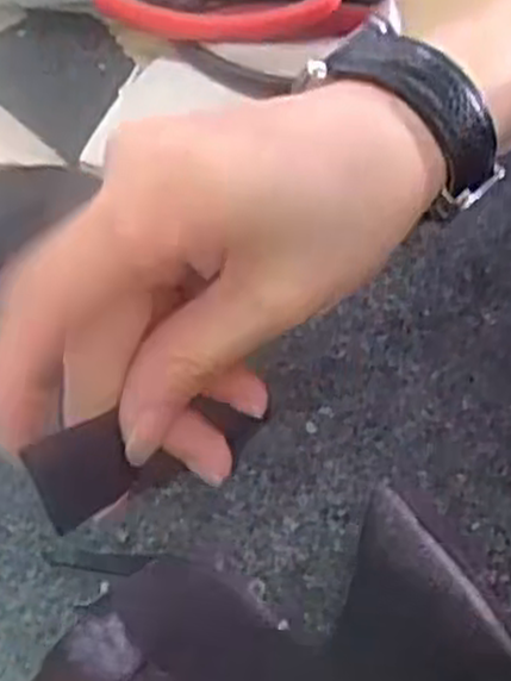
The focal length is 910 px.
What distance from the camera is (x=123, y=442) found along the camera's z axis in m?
0.226

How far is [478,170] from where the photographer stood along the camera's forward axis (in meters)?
0.239

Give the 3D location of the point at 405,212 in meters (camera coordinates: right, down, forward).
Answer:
(0.036, -0.031, 0.233)

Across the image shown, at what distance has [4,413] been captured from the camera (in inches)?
8.08

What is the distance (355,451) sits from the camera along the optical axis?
303mm

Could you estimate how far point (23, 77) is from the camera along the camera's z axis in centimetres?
38.5

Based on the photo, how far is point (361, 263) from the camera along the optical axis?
0.757 feet

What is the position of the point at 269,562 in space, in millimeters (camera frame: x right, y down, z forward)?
(4, 70, 280)

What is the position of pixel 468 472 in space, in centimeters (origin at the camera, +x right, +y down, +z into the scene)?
(6.9, 4.4, 30.2)

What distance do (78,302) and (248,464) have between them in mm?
112

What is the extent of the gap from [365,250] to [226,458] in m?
0.067

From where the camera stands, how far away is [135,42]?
1.282ft

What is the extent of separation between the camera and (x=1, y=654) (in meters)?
0.257

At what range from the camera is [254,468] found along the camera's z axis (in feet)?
0.972
